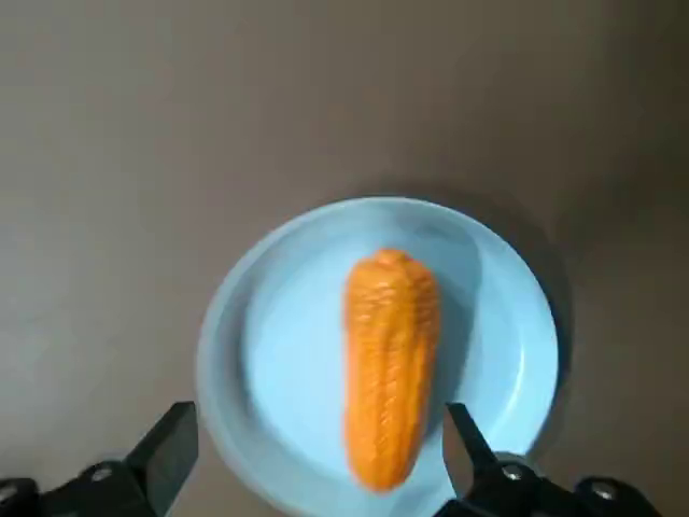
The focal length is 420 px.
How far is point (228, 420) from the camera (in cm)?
22.1
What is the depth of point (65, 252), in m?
0.206
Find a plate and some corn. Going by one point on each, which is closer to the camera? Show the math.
Plate: at (506, 334), depth: about 21.8 cm
Corn: at (390, 366), depth: about 17.8 cm
Comparison: 17.8 < 21.8
Closer to the camera: corn
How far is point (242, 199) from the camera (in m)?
0.204
